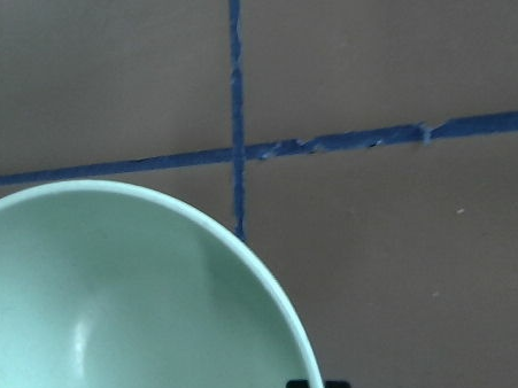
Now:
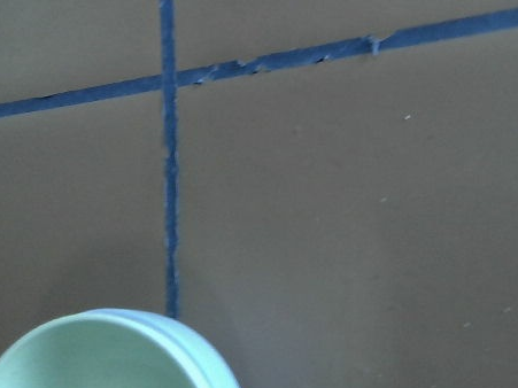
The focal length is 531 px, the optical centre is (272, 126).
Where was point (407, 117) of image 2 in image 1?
[460, 211]
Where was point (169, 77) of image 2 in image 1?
[238, 150]
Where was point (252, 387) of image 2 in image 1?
out of view
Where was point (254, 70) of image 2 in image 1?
[312, 150]
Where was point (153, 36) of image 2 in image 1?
[226, 110]
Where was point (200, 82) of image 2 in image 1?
[264, 157]
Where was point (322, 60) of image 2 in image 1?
[375, 144]
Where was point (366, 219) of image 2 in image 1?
[414, 312]
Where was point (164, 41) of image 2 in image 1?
[235, 117]
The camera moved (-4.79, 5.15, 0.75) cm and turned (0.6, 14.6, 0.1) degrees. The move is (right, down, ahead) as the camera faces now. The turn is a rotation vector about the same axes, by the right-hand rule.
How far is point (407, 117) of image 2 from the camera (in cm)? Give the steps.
In image 1: (460, 211)
Lens distortion: small
Without the rotation = (460, 211) rotated by (-0.6, -14.6, -0.1) degrees = (318, 212)
Parallax in y = 212 - 117 = 95 px
Pixels from centre = 212 - 126 = 86 px
Depth = (focal length * move down - pixels from centre * move ahead) / parallax = (531 * 5.15 - 86 * 0.75) / 95 = (2734.65 - 64.5) / 95 = 2670.15 / 95 = 28.1 cm
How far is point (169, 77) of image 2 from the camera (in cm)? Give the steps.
In image 1: (238, 150)
Lens distortion: small
Without the rotation = (238, 150) rotated by (-0.6, -14.6, -0.1) degrees = (97, 157)
Parallax in y = 157 - 77 = 80 px
Pixels from centre = 157 - 126 = 31 px
Depth = (focal length * move down - pixels from centre * move ahead) / parallax = (531 * 5.15 - 31 * 0.75) / 80 = (2734.65 - 23.25) / 80 = 2711.4 / 80 = 33.9 cm
